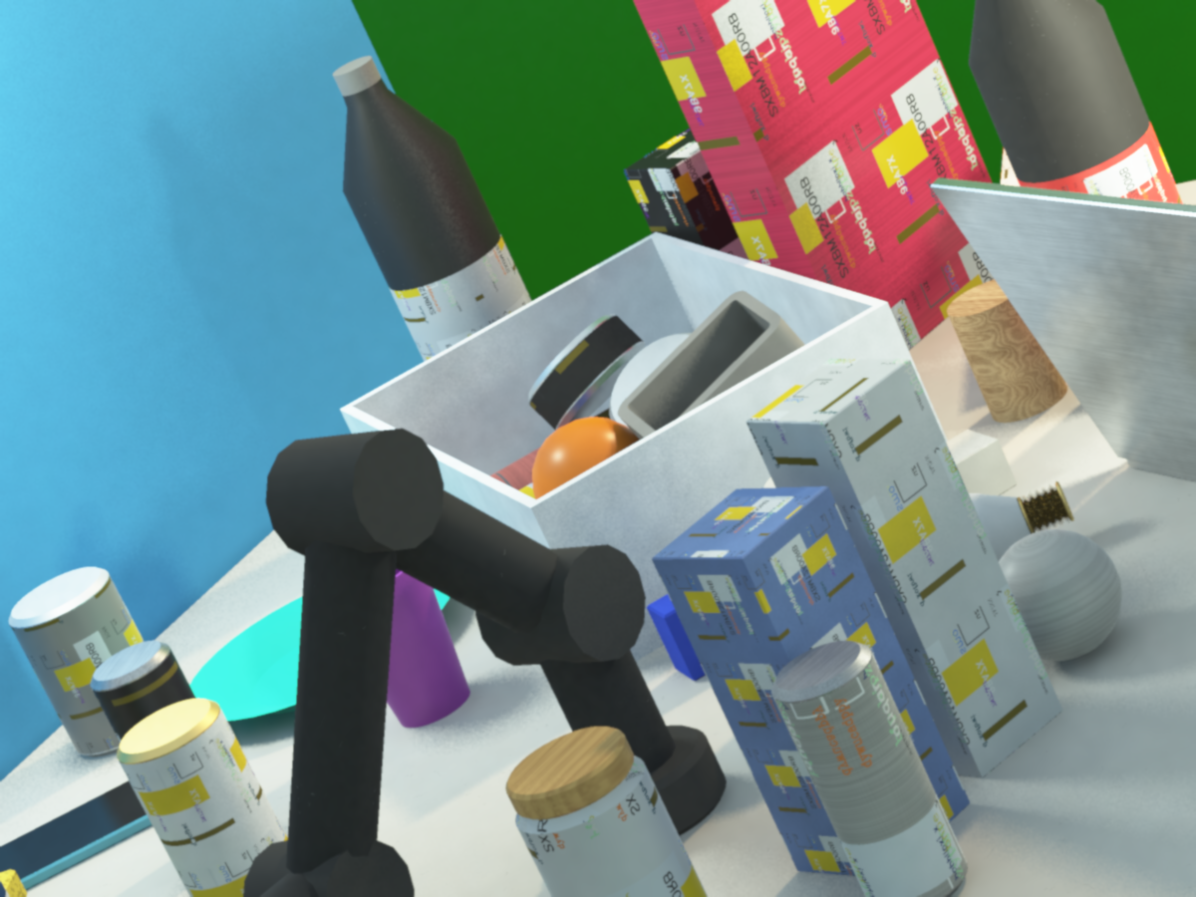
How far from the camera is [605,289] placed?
273.9cm

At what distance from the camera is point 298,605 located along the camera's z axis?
2681 mm

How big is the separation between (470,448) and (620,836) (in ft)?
2.744

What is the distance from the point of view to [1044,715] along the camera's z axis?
2.061 m

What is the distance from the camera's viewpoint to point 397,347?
3056 millimetres

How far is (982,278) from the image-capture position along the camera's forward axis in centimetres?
273.2

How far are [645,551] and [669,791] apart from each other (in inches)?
11.10

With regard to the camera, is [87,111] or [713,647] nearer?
[713,647]

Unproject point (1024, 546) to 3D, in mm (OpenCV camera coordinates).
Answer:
(229, 53, 2103)

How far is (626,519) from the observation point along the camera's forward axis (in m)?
2.365

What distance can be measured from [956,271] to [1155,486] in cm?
45.8

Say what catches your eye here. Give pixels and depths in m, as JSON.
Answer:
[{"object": "jar", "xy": [598, 820], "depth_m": 1.908}]

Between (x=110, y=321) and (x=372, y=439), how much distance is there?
86.4cm

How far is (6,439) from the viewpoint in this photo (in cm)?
272.2

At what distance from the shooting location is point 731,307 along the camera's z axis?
2466 millimetres

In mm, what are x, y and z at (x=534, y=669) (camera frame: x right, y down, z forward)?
(-40, 138, 2441)

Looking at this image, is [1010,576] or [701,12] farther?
[701,12]

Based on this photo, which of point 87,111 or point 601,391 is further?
point 87,111
